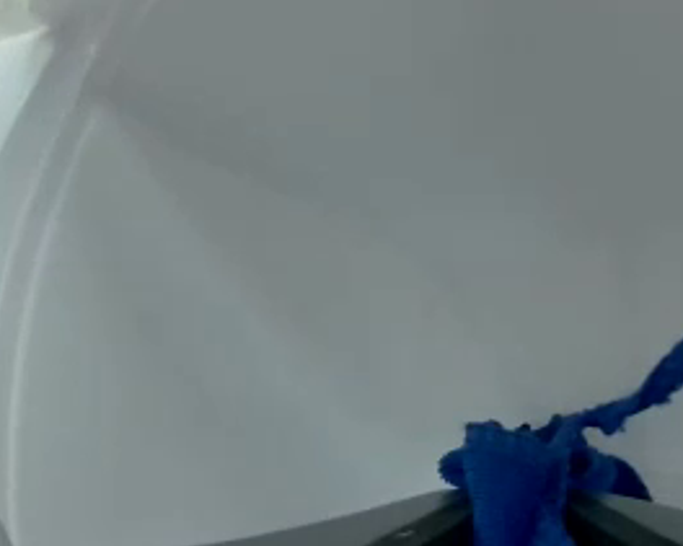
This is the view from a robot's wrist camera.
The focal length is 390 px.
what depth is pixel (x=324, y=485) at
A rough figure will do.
19 centimetres or so.
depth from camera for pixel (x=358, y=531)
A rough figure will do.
Depth: 8 centimetres.
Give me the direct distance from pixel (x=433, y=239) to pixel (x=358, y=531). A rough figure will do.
Close to 13 centimetres.
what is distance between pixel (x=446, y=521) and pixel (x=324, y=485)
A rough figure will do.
Somewhere around 13 centimetres.
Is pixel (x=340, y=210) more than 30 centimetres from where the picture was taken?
nope
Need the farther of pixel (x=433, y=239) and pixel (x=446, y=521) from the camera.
The more distant is pixel (x=433, y=239).
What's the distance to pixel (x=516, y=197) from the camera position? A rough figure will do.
Maybe 15 centimetres.
